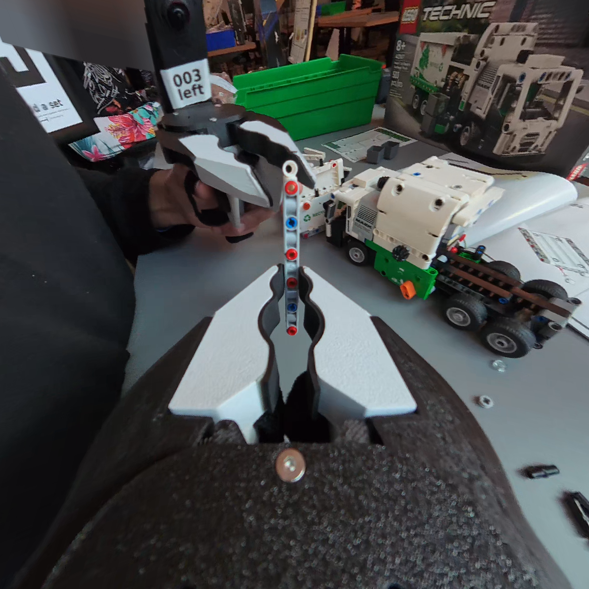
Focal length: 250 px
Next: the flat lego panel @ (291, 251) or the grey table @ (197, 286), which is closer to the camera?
The flat lego panel is nearer the lens.

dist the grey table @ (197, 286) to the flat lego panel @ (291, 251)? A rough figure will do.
The distance is about 18cm.

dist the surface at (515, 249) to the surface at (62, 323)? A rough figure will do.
Around 40cm.

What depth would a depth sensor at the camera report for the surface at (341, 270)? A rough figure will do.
Depth: 27cm.

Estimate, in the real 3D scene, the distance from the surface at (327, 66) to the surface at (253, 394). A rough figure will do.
Around 81cm.

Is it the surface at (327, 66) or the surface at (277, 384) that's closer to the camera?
the surface at (277, 384)

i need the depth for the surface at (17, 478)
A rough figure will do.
13cm.

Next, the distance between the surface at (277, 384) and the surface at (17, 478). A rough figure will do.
About 15cm, straight-line.

